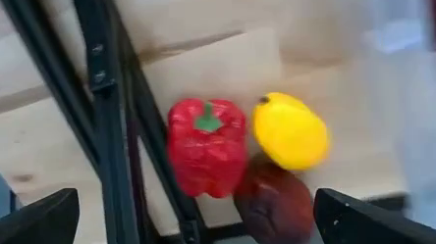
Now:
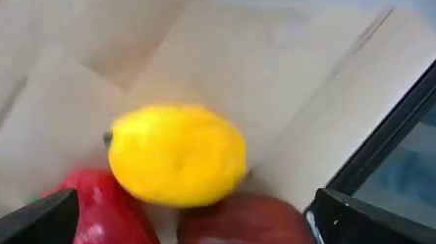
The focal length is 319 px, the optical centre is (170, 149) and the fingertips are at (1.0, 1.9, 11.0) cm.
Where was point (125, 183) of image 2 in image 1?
[257, 130]
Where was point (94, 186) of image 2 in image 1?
[240, 119]
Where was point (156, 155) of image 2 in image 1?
[289, 129]
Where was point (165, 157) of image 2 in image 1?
[293, 133]
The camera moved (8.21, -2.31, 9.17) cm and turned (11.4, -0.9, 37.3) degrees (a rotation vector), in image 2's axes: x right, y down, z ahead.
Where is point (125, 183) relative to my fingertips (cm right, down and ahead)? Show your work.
In image 1: (257, 130)
Lens distortion: small
With the camera's turn undone = (257, 130) rotated by (-11.4, 0.9, -37.3) degrees = (252, 139)
Disparity in x = 252 − 125 = 127 px
Pixels from centre = 252 − 170 = 82 px
Depth = (focal length × move right − pixels from centre × move ahead) ÷ disparity = (319 × 8.21 − 82 × 9.17) ÷ 127 = (2618.99 − 751.94) ÷ 127 = 1867.05 ÷ 127 = 14.7 cm
Right of the camera = (x − centre x) × depth ÷ focal length = (125 − 170) × 14.7 ÷ 319 = -2.1 cm
Down from the camera = (y − centre y) × depth ÷ focal length = (183 − 149) × 14.7 ÷ 319 = 1.6 cm
Offset = (right, down, depth) − fingertips = (-2.1, 1.6, 14.7) − (1.0, 1.9, 11.0) = (-3.1, -0.3, 3.7) cm
Is that point where the fingertips would close? no
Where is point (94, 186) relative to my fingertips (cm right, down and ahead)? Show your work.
In image 1: (240, 119)
Lens distortion: small
With the camera's turn undone = (240, 119) rotated by (-11.4, 0.9, -37.3) degrees = (232, 141)
Disparity in x = 232 − 94 = 138 px
Pixels from centre = 232 − 170 = 62 px
Depth = (focal length × move right − pixels from centre × move ahead) ÷ disparity = (319 × 8.21 − 62 × 9.17) ÷ 138 = (2618.99 − 568.54) ÷ 138 = 2050.45 ÷ 138 = 14.9 cm
Right of the camera = (x − centre x) × depth ÷ focal length = (94 − 170) × 14.9 ÷ 319 = -3.5 cm
Down from the camera = (y − centre y) × depth ÷ focal length = (186 − 149) × 14.9 ÷ 319 = 1.7 cm
Offset = (right, down, depth) − fingertips = (-3.5, 1.7, 14.9) − (1.0, 1.9, 11.0) = (-4.5, -0.2, 3.9) cm
Is that point where the fingertips would close? no
